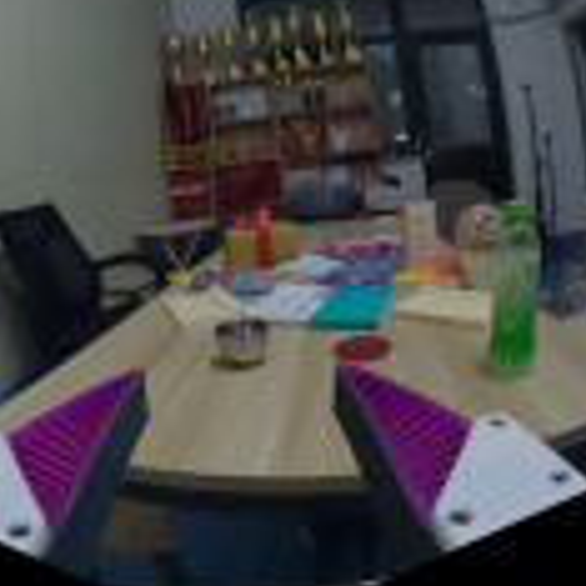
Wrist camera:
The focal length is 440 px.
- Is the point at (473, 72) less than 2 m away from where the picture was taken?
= Nope.
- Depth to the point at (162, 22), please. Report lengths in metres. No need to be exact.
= 3.2
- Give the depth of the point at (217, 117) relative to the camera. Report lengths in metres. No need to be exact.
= 3.4
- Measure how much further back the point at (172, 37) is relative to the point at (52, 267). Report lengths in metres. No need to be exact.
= 1.6
